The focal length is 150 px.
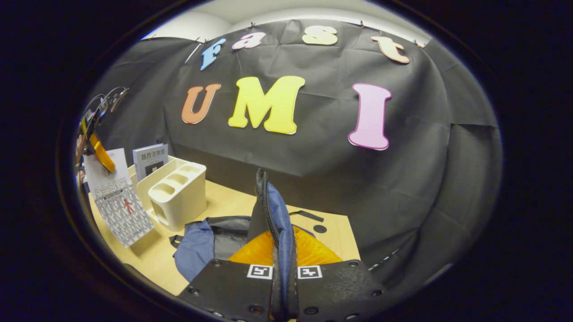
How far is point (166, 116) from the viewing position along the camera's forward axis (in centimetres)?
84.0

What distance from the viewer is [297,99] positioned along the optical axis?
0.549 metres

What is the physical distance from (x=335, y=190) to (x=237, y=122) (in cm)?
58.7

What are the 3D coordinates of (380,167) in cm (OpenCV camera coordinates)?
(38.3, -3.4, 49.6)

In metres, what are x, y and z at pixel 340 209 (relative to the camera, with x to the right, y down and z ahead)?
(0.261, 0.183, 0.627)

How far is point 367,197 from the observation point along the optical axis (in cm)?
55.3

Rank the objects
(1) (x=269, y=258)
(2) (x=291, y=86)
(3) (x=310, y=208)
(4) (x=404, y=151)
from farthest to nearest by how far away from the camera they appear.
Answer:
(3) (x=310, y=208), (2) (x=291, y=86), (4) (x=404, y=151), (1) (x=269, y=258)

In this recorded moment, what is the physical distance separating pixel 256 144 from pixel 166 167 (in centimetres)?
41.3

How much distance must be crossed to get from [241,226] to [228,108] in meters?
0.646

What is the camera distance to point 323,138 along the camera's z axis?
21.38 inches

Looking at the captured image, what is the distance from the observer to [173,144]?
2.695ft

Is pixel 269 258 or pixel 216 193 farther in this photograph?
pixel 216 193

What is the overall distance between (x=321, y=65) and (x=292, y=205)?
30.43 inches

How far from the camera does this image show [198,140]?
0.741m

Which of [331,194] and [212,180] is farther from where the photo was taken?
[212,180]

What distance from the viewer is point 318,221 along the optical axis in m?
0.593

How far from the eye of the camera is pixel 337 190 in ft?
1.948

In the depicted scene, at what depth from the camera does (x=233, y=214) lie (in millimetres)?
542

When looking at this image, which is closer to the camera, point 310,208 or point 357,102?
point 357,102

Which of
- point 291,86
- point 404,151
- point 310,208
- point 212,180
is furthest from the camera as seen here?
point 212,180

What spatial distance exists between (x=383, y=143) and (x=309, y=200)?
42.5 cm

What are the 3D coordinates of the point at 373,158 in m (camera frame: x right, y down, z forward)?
(0.347, -0.069, 0.496)

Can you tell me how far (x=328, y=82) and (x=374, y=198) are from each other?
1.957ft
